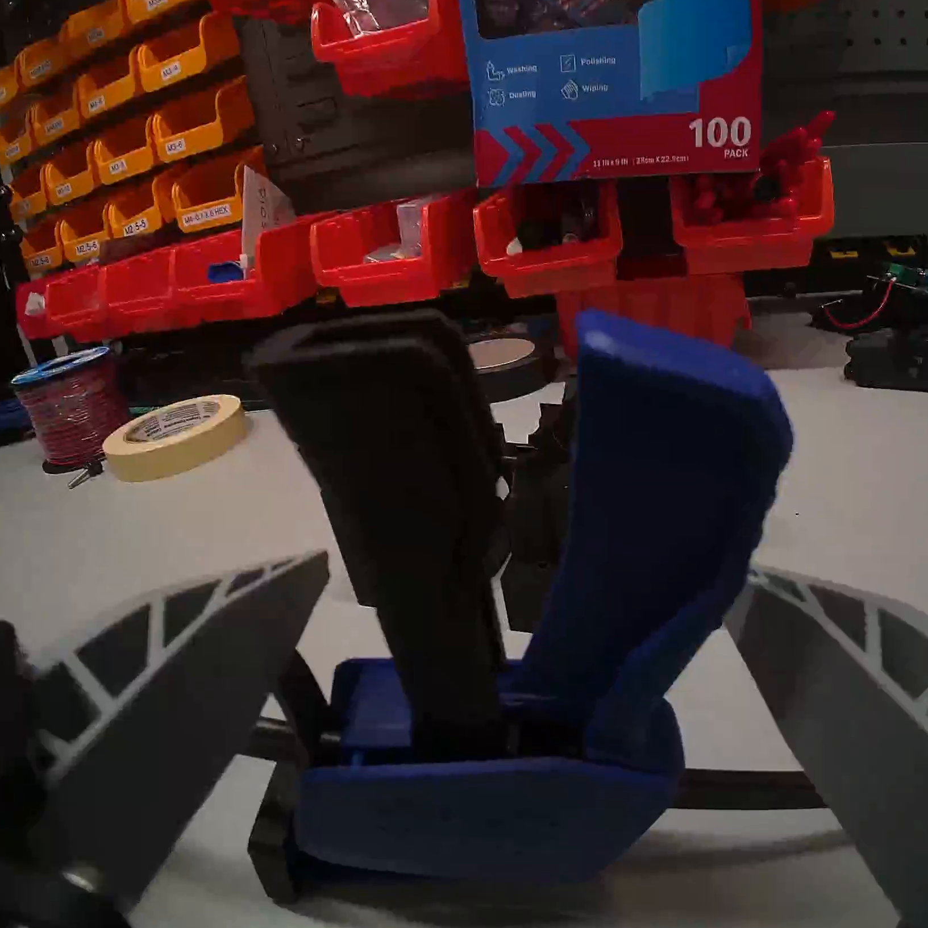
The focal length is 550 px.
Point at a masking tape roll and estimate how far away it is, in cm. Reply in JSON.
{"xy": [177, 437], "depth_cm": 40.2}
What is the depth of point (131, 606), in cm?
7.3
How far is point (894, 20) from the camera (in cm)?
40.8
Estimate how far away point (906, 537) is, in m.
0.226
